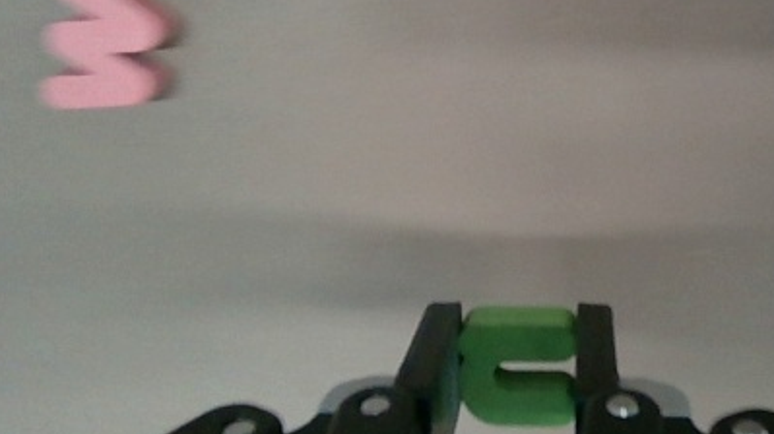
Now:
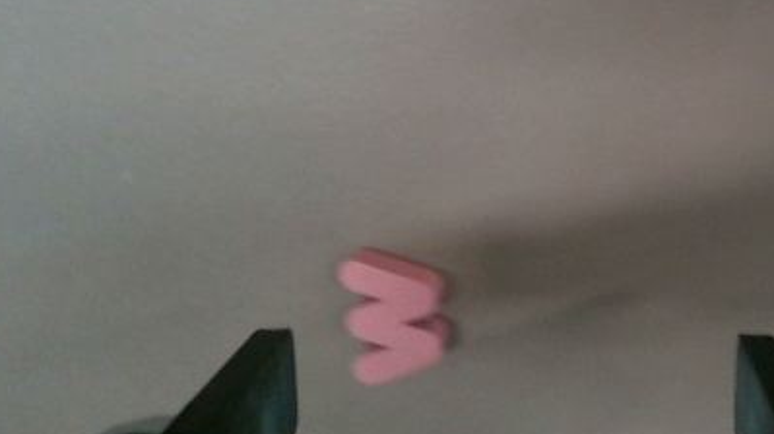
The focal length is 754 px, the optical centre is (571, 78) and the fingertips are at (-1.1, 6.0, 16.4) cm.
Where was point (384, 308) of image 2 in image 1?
[92, 30]
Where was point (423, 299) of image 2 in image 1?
[141, 34]
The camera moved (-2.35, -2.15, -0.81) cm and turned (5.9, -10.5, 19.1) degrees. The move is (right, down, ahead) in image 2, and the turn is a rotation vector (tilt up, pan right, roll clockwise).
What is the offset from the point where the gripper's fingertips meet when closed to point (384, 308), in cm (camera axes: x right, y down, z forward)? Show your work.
Same point in image 1: (92, 30)
Lens distortion: small
With the camera's turn undone = (92, 30) rotated by (-5.9, 10.5, -19.1) degrees = (284, 232)
Parallax in x = 284 − 384 = -100 px
Pixels from centre = 284 − 571 = -287 px
Depth = (focal length × move right − pixels from centre × move ahead) / parallax = (754 × (-2.35) − (-287) × (-0.81)) / (-100) = (-1771.9 − 232.47) / (-100) = -2004.37 / (-100) = 20.0 cm
Right of the camera = (x − centre x) × depth / focal length = (384 − 571) × 20.0 / 754 = -5.0 cm
Down from the camera = (y − centre y) × depth / focal length = (308 − 78) × 20.0 / 754 = 6.1 cm
From the fingertips = (right, down, depth) − fingertips = (-5.0, 6.1, 20.0) − (-1.1, 6.0, 16.4) = (-3.9, 0.1, 3.6) cm
Is that point where the fingertips would close? no
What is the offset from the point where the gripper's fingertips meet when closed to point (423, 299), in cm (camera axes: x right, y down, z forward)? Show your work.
Same point in image 1: (141, 34)
Lens distortion: small
With the camera's turn undone = (141, 34) rotated by (-5.9, 10.5, -19.1) degrees = (324, 222)
Parallax in x = 324 − 423 = -99 px
Pixels from centre = 324 − 571 = -247 px
Depth = (focal length × move right − pixels from centre × move ahead) / parallax = (754 × (-2.35) − (-247) × (-0.81)) / (-99) = (-1771.9 − 200.07) / (-99) = -1971.97 / (-99) = 19.9 cm
Right of the camera = (x − centre x) × depth / focal length = (423 − 571) × 19.9 / 754 = -3.9 cm
Down from the camera = (y − centre y) × depth / focal length = (299 − 78) × 19.9 / 754 = 5.8 cm
From the fingertips = (right, down, depth) − fingertips = (-3.9, 5.8, 19.9) − (-1.1, 6.0, 16.4) = (-2.8, -0.2, 3.5) cm
Is that point where the fingertips would close? no
